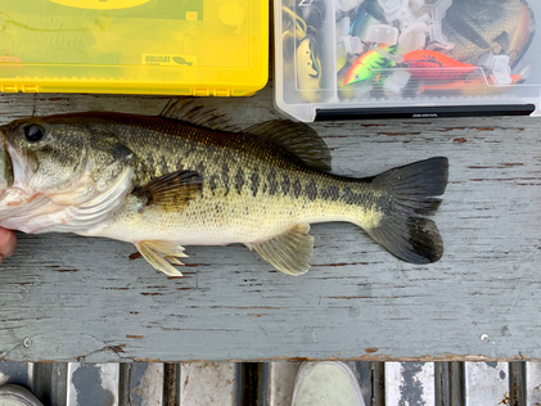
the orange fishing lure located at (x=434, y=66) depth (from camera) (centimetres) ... 35.0
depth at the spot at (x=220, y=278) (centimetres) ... 39.1
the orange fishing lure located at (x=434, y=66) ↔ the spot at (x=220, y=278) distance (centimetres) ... 23.9
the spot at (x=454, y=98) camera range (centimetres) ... 35.4
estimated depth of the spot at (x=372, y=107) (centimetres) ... 35.4
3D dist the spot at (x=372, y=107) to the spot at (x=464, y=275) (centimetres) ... 17.1
